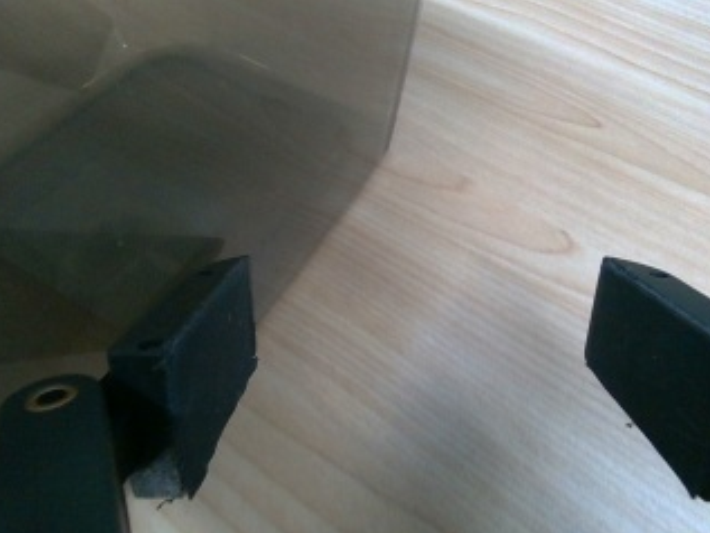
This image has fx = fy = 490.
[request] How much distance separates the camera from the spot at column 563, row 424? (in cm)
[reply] 12.7
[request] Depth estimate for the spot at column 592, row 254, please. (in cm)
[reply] 15.7
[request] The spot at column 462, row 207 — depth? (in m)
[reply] 0.169
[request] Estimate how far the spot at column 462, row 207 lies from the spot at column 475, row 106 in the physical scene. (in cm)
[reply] 5.6
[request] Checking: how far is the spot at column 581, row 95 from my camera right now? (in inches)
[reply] 8.0
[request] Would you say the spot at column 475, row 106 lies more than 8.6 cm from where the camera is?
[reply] Yes.
